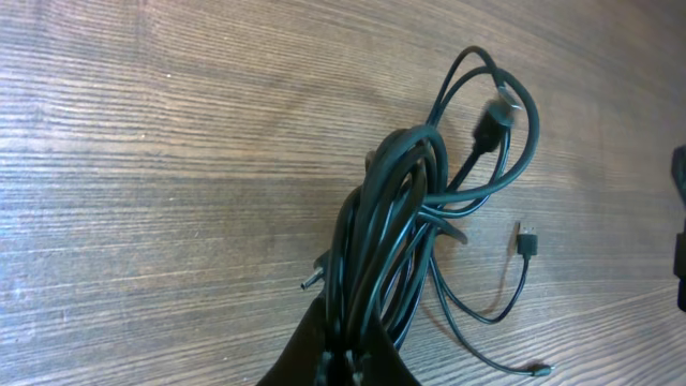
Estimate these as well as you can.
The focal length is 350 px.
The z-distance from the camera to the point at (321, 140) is 8.2 in.
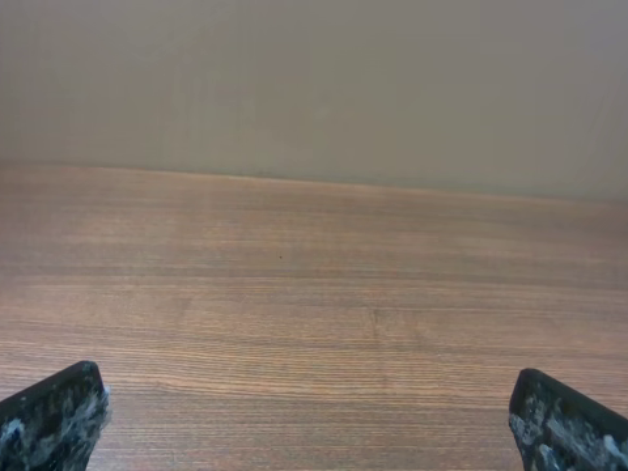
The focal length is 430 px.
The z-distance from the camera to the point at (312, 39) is 21.0 in.
